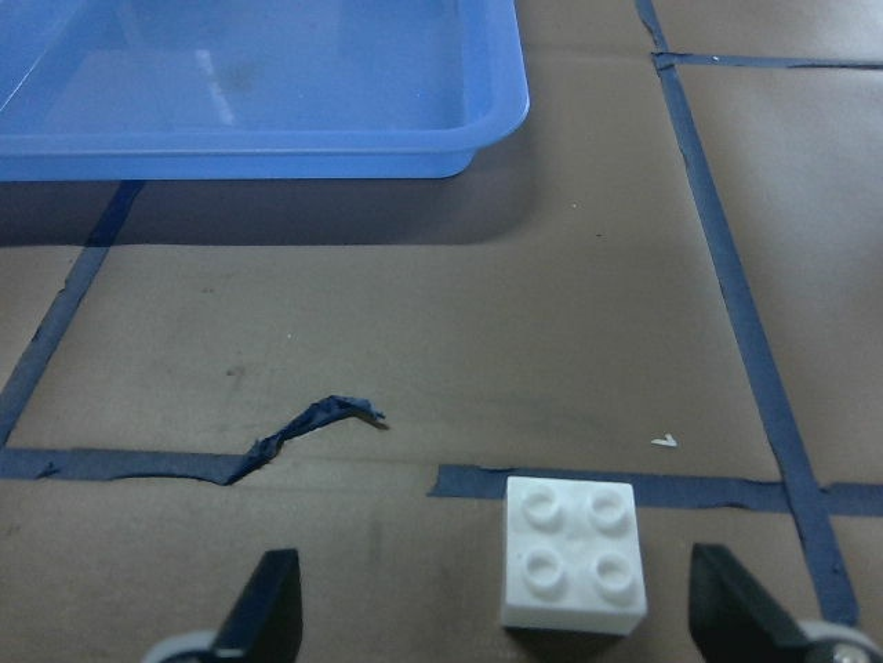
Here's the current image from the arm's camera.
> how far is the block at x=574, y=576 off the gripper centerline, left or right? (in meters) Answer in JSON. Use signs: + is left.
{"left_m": -0.019}
